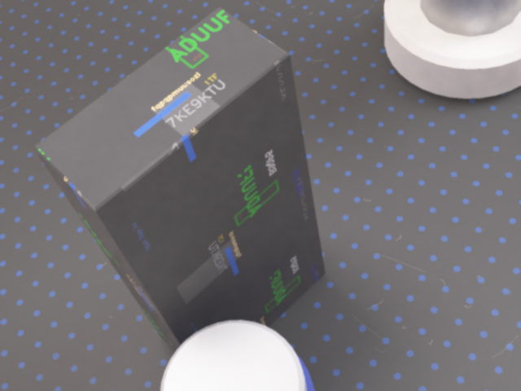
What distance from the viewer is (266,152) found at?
0.30 m

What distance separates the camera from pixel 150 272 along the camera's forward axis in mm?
287

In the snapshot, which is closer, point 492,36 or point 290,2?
point 492,36

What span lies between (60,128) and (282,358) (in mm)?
122

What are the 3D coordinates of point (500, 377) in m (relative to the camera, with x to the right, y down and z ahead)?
(0.119, 0.090, 0.369)

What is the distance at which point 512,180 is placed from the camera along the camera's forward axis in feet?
1.41

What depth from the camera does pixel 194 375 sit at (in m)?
0.29

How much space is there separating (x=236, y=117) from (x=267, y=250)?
0.316 ft

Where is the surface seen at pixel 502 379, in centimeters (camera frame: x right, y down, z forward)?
(12.0, 9.1, 36.9)

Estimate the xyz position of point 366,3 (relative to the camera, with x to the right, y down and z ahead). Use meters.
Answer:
(0.075, -0.135, 0.523)

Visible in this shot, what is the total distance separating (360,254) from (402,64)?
0.13 metres

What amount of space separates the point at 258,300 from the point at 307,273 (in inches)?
1.44

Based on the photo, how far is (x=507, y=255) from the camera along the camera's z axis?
404 millimetres

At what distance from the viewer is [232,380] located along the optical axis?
0.950 feet

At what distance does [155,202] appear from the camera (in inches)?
10.35

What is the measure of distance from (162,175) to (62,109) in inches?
10.97

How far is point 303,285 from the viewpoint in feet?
1.31

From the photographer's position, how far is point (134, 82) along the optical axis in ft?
0.89

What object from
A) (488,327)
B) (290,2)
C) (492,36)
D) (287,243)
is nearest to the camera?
(287,243)

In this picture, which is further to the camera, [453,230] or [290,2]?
[290,2]

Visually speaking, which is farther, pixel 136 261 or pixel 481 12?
pixel 481 12

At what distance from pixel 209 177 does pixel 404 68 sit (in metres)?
0.23

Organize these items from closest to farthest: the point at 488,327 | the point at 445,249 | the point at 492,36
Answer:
the point at 488,327
the point at 445,249
the point at 492,36
